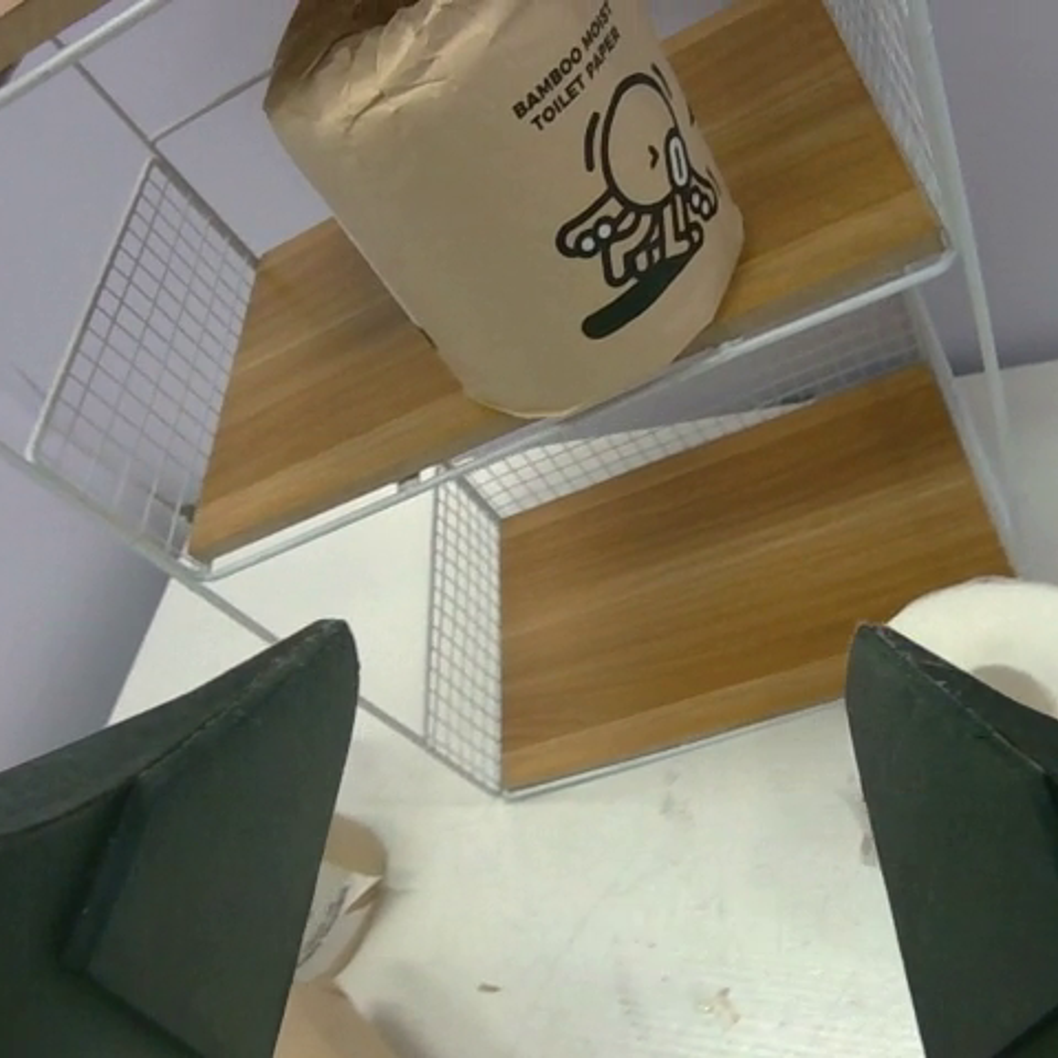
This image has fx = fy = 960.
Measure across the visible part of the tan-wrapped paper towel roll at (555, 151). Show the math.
Actual size ≈ 9.9 cm
Edges: (356, 246), (683, 92)
Apparent size = √((683 - 356)² + (246 - 92)²) = 361 px
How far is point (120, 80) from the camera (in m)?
0.487
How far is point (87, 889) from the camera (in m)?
0.075
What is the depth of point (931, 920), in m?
0.113
